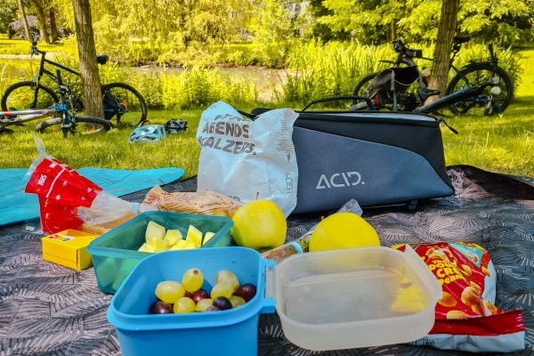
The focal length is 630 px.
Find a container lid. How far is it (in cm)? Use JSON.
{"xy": [354, 298], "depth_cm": 55.7}
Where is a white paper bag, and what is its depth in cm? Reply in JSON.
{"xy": [248, 155], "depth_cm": 90.5}
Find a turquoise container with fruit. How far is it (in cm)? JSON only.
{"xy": [135, 238], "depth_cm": 74.2}
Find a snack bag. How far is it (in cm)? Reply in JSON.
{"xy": [468, 301], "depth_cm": 60.8}
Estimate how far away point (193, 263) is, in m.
0.605
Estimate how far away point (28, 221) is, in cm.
92.6
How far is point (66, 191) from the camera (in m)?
0.819
